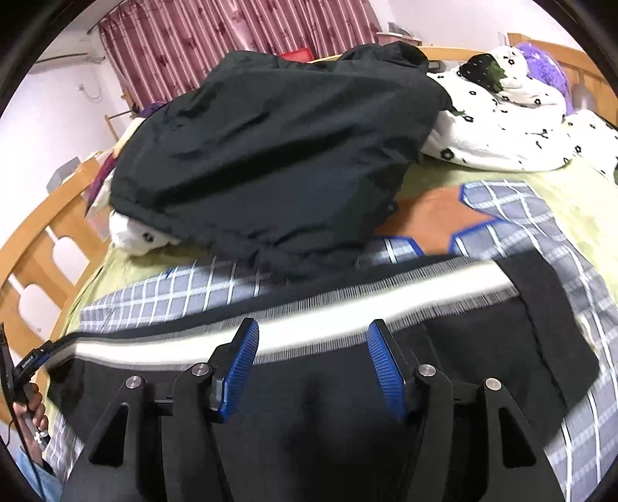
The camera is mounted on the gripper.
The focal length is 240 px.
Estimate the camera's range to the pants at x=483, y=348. about 14.3 centimeters
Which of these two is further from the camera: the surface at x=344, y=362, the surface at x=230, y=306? the surface at x=230, y=306
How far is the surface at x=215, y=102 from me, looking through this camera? about 25.4 centimeters
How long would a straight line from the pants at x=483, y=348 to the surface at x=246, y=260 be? about 24.3 centimeters
